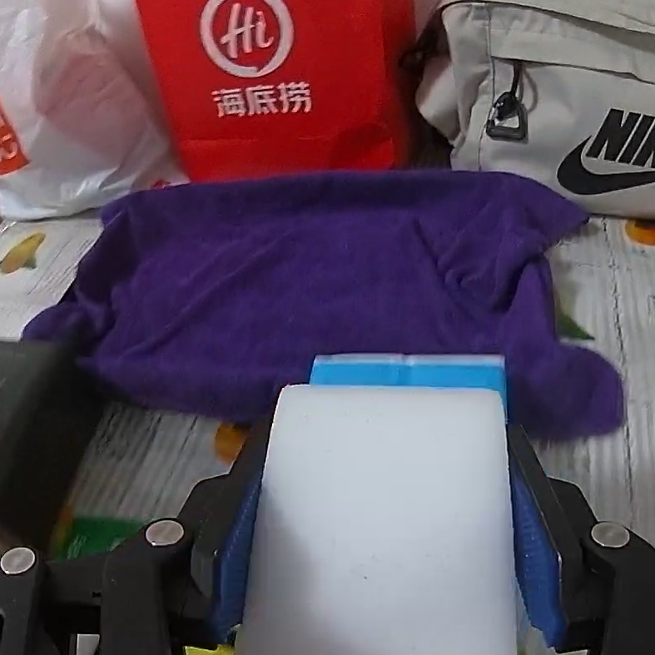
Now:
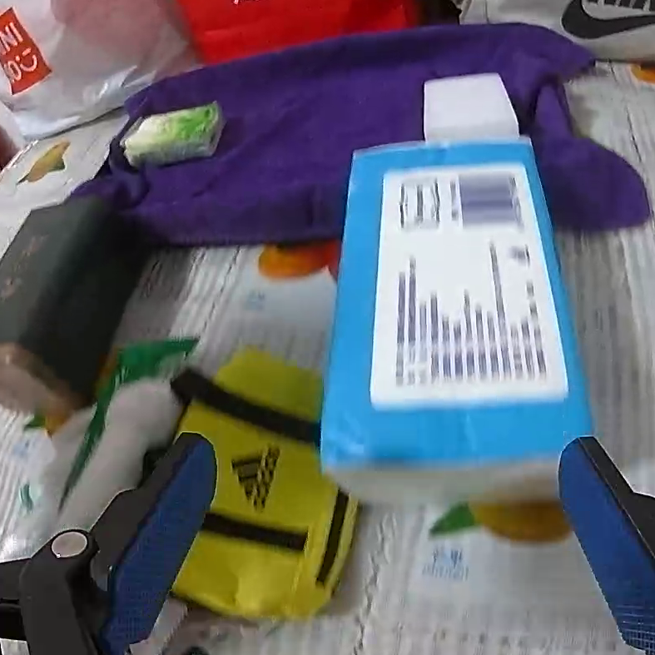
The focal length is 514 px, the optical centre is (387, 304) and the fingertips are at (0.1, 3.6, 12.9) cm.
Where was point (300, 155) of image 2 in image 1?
[270, 308]
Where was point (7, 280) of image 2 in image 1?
out of view
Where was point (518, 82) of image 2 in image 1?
[502, 253]
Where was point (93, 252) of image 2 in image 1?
[49, 403]
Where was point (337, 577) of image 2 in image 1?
out of view
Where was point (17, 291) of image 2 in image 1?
out of view
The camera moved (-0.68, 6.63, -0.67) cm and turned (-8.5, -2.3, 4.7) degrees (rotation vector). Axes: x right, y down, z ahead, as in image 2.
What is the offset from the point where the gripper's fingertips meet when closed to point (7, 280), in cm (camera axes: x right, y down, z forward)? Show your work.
Match in image 1: out of view, so can't triangulate
Depth: about 23.7 cm
Right of the camera: about -22.0 cm
Down from the camera: about -1.4 cm
Offset = (right, down, depth) - fingertips = (-22.0, -1.4, 23.7) - (0.1, 3.6, 12.9) = (-22.1, -5.0, 10.8) cm
Would closing now pinch that exact spot? no
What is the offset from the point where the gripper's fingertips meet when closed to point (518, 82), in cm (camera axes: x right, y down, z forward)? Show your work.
Match in image 1: (502, 253)
Lens distortion: too large to triangulate
Depth: about 30.6 cm
Right of the camera: about 8.6 cm
Down from the camera: about -14.5 cm
Offset = (right, down, depth) - fingertips = (8.6, -14.5, 30.6) - (0.1, 3.6, 12.9) = (8.5, -18.1, 17.7) cm
Would closing now pinch that exact spot? no
